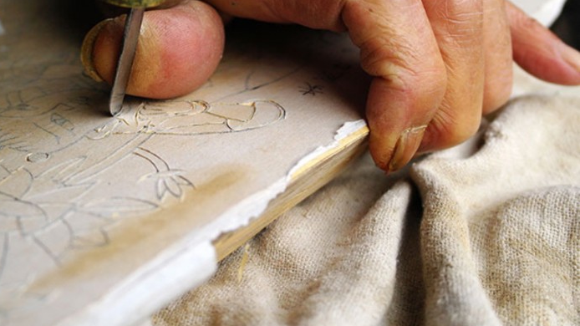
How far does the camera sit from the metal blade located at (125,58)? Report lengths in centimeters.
Approx. 28.1 cm.

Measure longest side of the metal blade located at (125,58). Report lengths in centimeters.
Approx. 3.0 cm.

